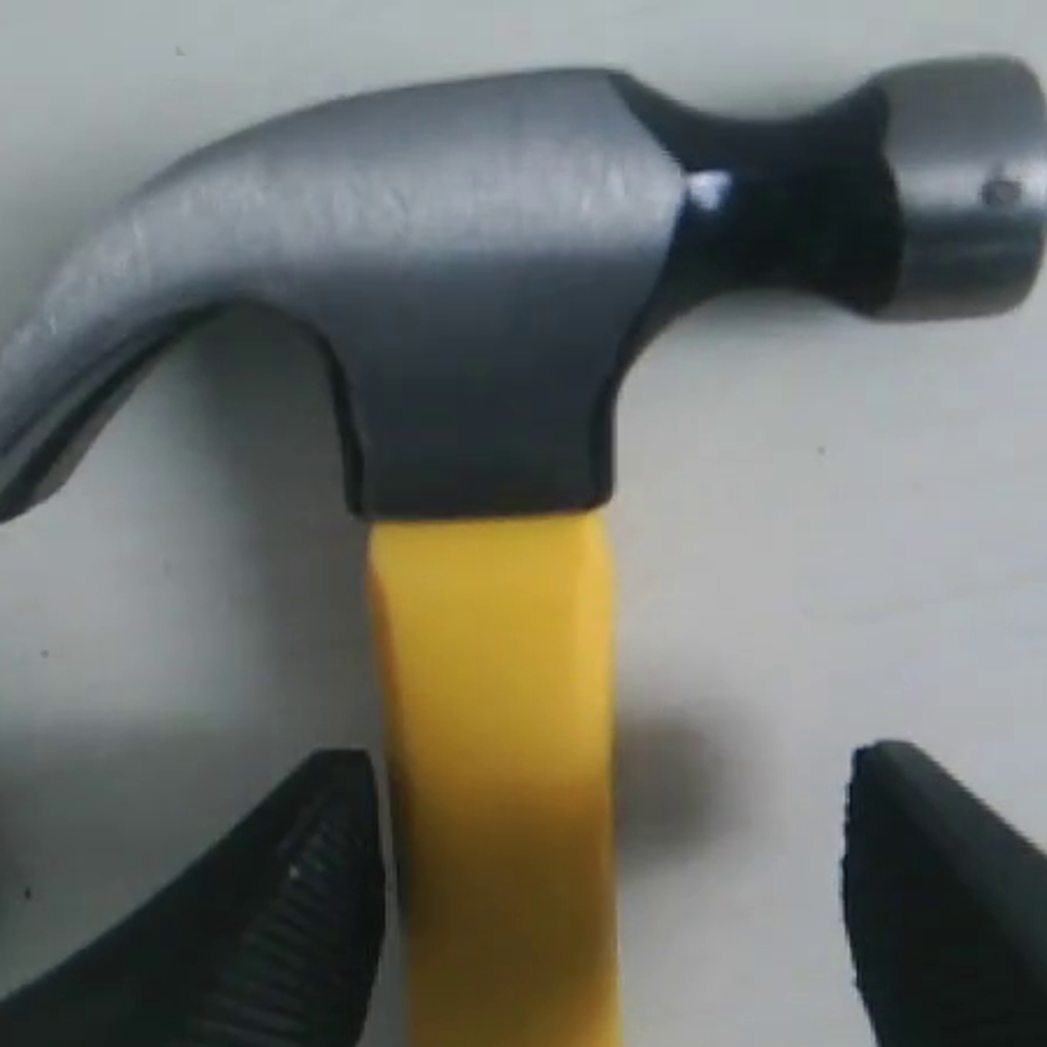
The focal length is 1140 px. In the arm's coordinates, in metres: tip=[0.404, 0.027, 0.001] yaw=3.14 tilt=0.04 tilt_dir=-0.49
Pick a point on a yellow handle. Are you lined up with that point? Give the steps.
Yellow handle: at (490, 609)
Spot straight below the gripper: (617, 827)
Offset right in the image ≈ -0.013 m
Offset up in the image ≈ 0.025 m
Image right, in the arm's axes = (cos(yaw), sin(yaw)) = (cos(3.14), sin(3.14)) = (-1.000, 0.002)
Image up, in the arm's axes = (-sin(yaw), cos(yaw)) = (-0.002, -1.000)
Move = offset right × image right + offset up × image up = -0.013 × (-1.000, 0.002) + 0.025 × (-0.002, -1.000) = (0.013, -0.025) m
Target = tip + move = (0.404, 0.027) + (0.013, -0.025) = (0.417, 0.002) m
Length of the move = √(0.013² + (-0.025)²) = 0.028 m
Lined up (within 0.02 m)? 0.028 ≥ 0.02, so no
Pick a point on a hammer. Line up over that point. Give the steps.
Hammer: at (484, 242)
Spot straight below the gripper: (617, 827)
Offset right in the image ≈ -0.013 m
Offset up in the image ≈ 0.060 m
Image right, in the arm's axes = (cos(yaw), sin(yaw)) = (cos(3.14), sin(3.14)) = (-1.000, 0.002)
Image up, in the arm's axes = (-sin(yaw), cos(yaw)) = (-0.002, -1.000)
Move = offset right × image right + offset up × image up = -0.013 × (-1.000, 0.002) + 0.060 × (-0.002, -1.000) = (0.013, -0.060) m
Target = tip + move = (0.404, 0.027) + (0.013, -0.060) = (0.417, -0.033) m
Length of the move = √(0.013² + (-0.060)²) = 0.061 m
Lined up before the move (within 0.02 m)? 0.061 ≥ 0.02, so no
